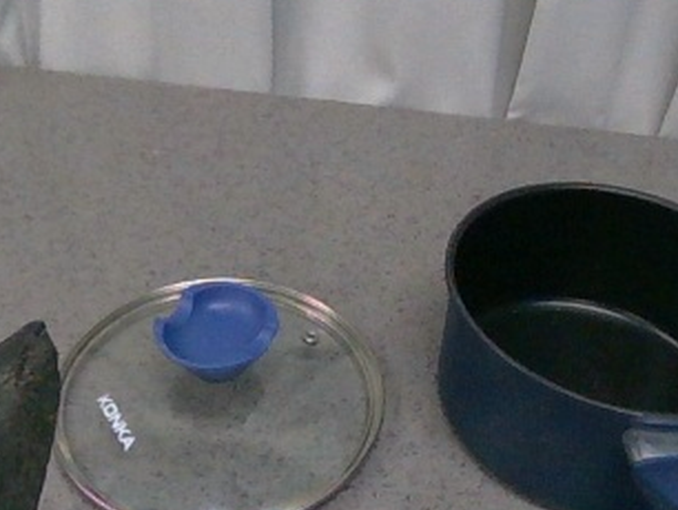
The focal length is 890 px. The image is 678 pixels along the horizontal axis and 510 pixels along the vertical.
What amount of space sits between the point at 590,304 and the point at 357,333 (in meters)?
0.141

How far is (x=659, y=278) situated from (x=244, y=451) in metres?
0.247

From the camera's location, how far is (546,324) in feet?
1.698

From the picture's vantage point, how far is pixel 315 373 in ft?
1.585

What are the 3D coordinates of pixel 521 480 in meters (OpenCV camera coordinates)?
(0.085, 0.104, 0.419)

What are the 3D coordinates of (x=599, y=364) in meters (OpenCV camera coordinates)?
(0.145, 0.061, 0.497)

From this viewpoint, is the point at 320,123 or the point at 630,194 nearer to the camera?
the point at 630,194

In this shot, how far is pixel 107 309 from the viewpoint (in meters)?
0.517

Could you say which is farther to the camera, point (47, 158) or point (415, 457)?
point (47, 158)

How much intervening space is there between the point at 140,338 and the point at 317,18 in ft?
1.072

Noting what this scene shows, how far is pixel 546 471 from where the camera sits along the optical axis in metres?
0.404

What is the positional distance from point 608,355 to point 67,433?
11.53 inches

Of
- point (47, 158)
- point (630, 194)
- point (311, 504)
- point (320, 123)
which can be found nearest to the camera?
point (311, 504)

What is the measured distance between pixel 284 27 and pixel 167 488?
0.419m

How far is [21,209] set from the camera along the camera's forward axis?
590 mm

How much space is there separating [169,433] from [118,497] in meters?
0.044

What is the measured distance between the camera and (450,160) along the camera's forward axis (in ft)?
2.186

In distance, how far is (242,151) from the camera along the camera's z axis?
2.171 feet

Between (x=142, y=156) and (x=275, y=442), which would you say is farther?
(x=142, y=156)

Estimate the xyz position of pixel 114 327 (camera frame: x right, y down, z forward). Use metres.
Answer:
(-0.126, 0.040, 0.498)

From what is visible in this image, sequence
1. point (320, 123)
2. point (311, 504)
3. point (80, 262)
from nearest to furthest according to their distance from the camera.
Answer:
point (311, 504), point (80, 262), point (320, 123)

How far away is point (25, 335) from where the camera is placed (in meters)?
0.093

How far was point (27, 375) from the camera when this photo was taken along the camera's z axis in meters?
0.088
